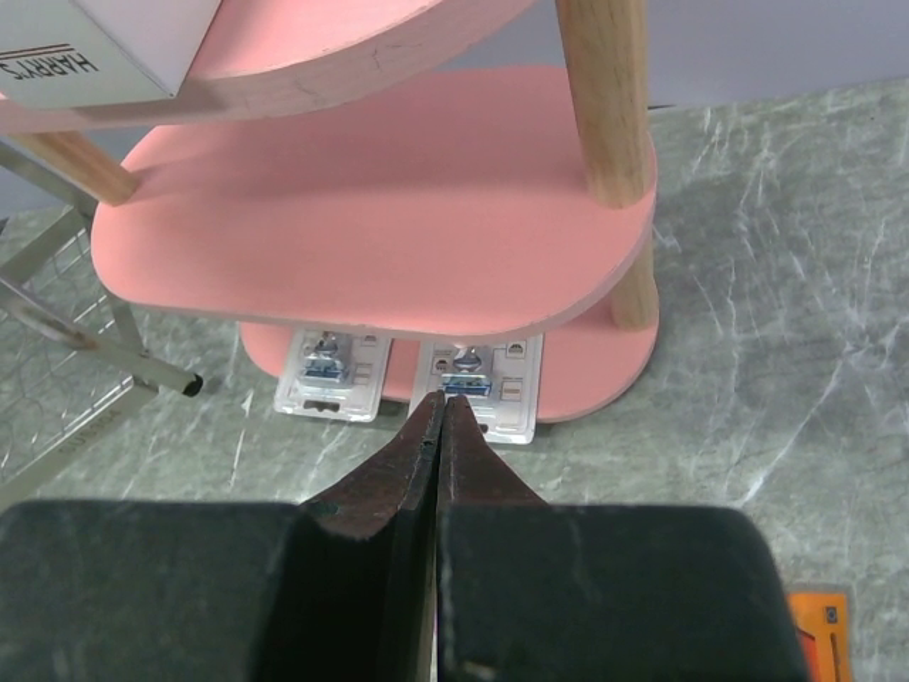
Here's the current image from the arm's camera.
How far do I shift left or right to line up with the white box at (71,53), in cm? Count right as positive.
-8.7
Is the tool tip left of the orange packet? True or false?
True
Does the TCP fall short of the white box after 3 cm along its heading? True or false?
True
